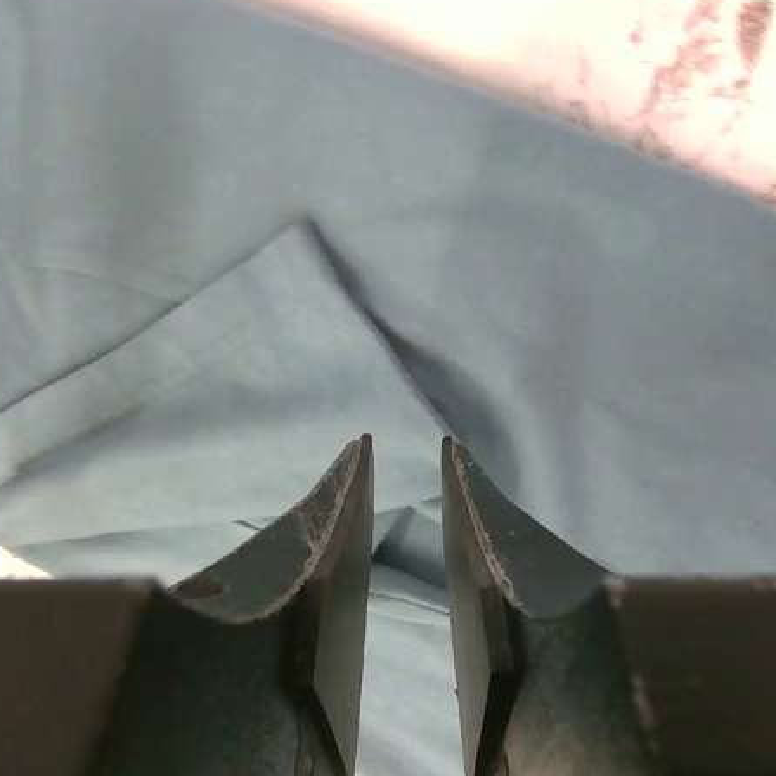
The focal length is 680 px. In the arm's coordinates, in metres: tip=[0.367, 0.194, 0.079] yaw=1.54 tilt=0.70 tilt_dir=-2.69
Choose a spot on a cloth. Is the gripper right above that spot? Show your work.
Cloth: at (222, 241)
Spot straight below the gripper: (481, 384)
Offset right in the picture ≈ -0.092 m
Offset up in the picture ≈ 0.041 m
Picture right, in the arm's axes = (cos(yaw), sin(yaw)) = (cos(1.54), sin(1.54)) = (0.031, 1.000)
Picture up, in the arm's axes = (-sin(yaw), cos(yaw)) = (-1.000, 0.031)
Move = offset right * picture right + offset up * picture up = -0.092 * (0.031, 1.000) + 0.041 * (-1.000, 0.031) = (-0.044, -0.091) m
Goal = tip + move = (0.367, 0.194) + (-0.044, -0.091) = (0.323, 0.103) m
Length of the move = sqrt((-0.044)^2 + (-0.091)^2) = 0.101 m
Lined up (within 0.02 m)? 0.101 >= 0.02, so no
